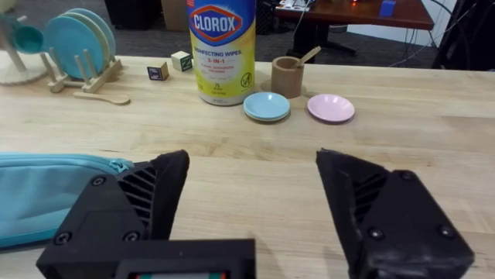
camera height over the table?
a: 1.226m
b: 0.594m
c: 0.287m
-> c
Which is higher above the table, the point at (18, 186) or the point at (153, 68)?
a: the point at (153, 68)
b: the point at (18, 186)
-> b
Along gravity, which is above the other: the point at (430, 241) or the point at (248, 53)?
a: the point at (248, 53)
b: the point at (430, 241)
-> b
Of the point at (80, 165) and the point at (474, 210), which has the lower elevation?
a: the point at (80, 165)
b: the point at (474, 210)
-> b
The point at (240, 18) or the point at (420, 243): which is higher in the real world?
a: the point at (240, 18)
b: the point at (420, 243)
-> b
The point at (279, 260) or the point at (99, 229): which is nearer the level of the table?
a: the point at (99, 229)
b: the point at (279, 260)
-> b
